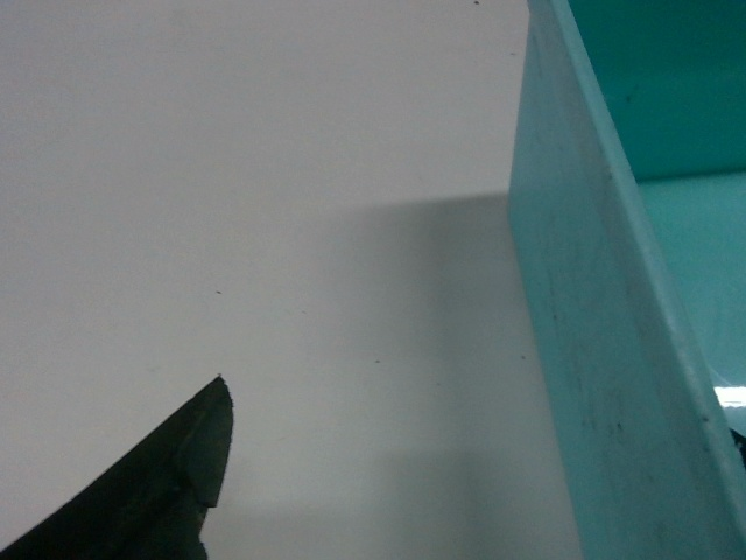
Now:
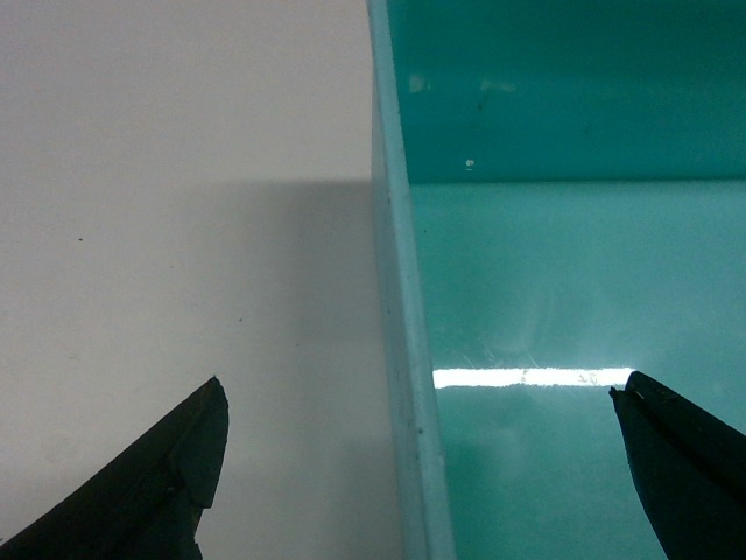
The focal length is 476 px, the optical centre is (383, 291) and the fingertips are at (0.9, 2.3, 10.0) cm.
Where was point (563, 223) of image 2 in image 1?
[723, 218]
